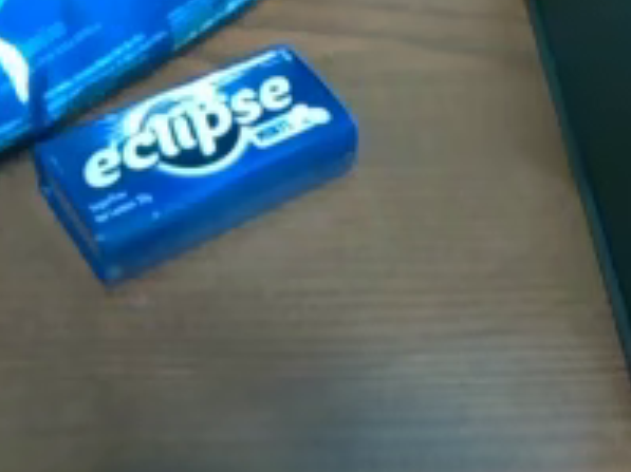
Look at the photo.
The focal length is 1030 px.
Q1. Depth reading at the surface at (585, 438)? Give it in cm. Tell me briefly.
A1. About 25.0cm.

Q2. does the surface at (432, 109) sit closer to the lens than the surface at (255, 403) does
(yes/no)
A2. no

Q3. How far is the surface at (172, 255) from the surface at (413, 232)? Give it in cm. Tell me briefly.
A3. Looks like 6.5cm.

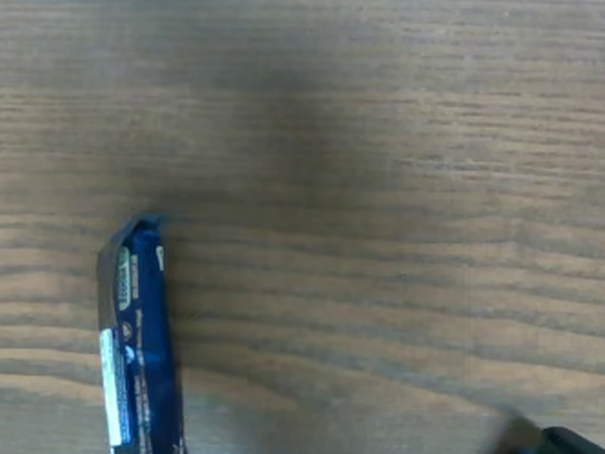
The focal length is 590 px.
Q4. Depth reading at the surface at (233, 315)? Give it in cm. Tell me briefly.
A4. About 24.3cm.

Q5. does the surface at (66, 59) sit closer to the lens than the surface at (262, 387) does
(yes/no)
A5. no

Q6. How far is the surface at (262, 387) from the surface at (240, 82)? Give it in cm. Tell me briefly.
A6. Looks like 13.8cm.

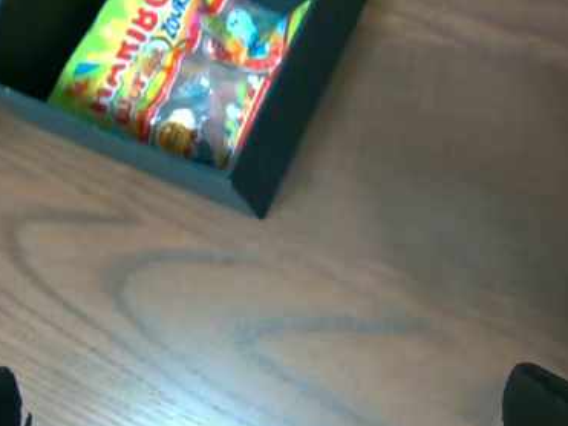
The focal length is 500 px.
Q7. Depth reading at the surface at (412, 250)? Give it in cm. Tell me briefly.
A7. About 30.5cm.

Q8. How far is the surface at (412, 250) from the surface at (351, 195)? Give it in cm. Tell me briefly.
A8. Looks like 5.1cm.

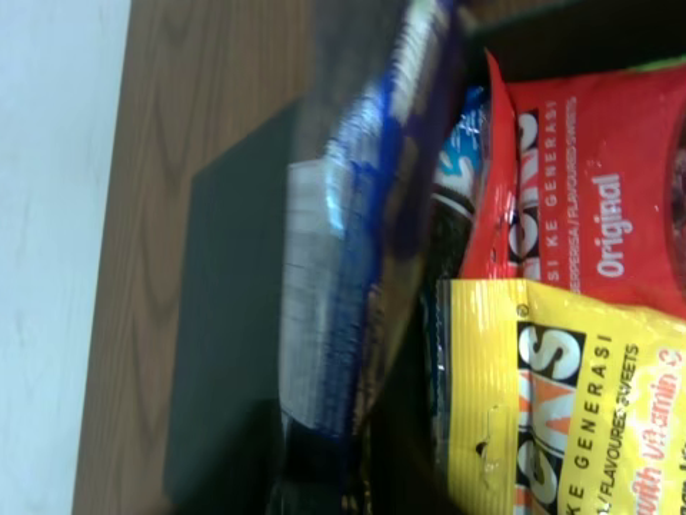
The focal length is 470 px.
Q9. Depth reading at the surface at (440, 425)? Give it in cm. Tell me briefly.
A9. About 15.0cm.

Q10. How far is the surface at (440, 425) from the surface at (493, 186)? Give it in cm. Tell me briefly.
A10. Looks like 8.1cm.

